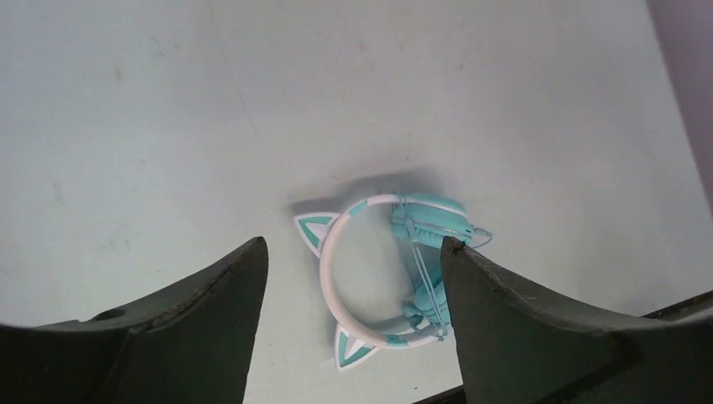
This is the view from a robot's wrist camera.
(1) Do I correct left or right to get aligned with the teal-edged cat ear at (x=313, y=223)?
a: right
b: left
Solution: b
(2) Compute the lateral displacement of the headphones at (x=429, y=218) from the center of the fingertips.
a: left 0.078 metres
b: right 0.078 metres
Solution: b
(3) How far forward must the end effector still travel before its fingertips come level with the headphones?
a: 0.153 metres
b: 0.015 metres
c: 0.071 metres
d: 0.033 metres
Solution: a
